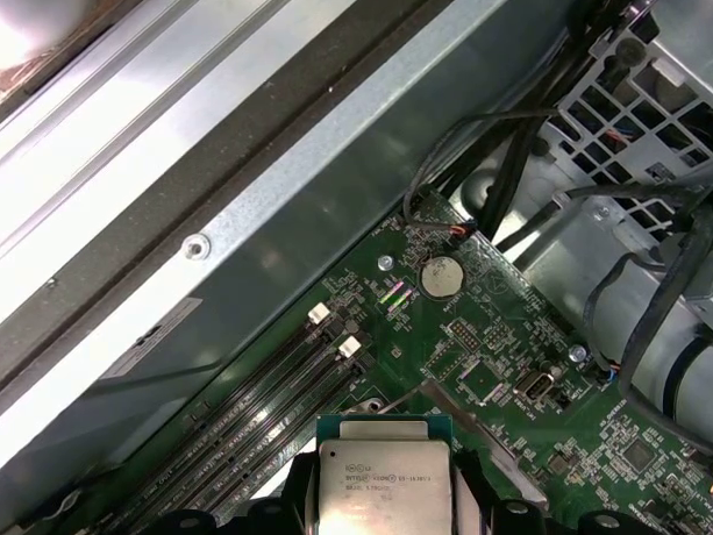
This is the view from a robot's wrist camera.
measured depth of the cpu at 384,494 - 14 cm
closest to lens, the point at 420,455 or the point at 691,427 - the point at 420,455
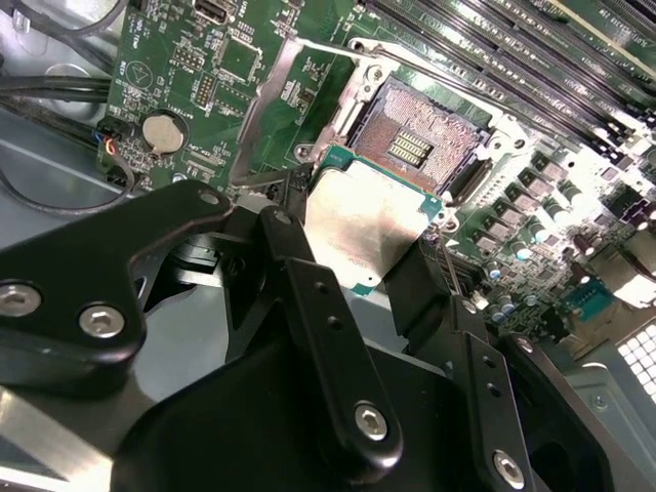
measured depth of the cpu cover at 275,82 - 19 cm
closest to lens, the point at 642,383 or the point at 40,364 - the point at 40,364
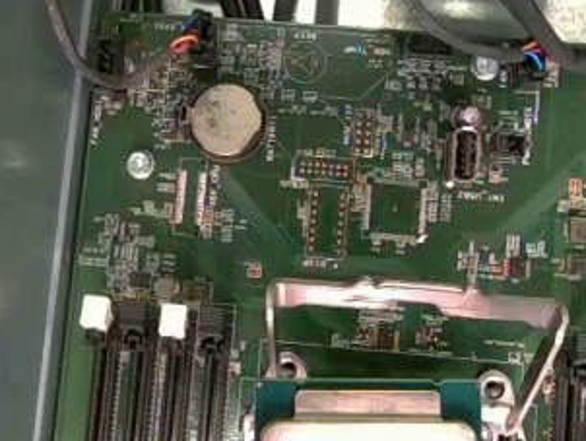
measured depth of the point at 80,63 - 19 cm
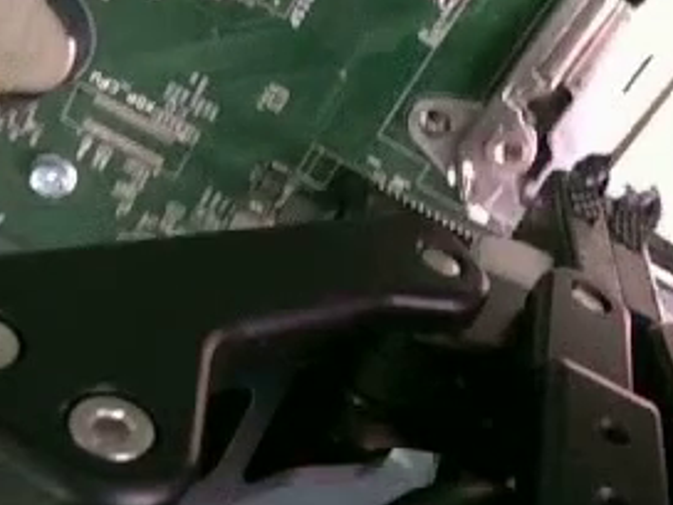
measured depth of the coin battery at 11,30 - 17 cm
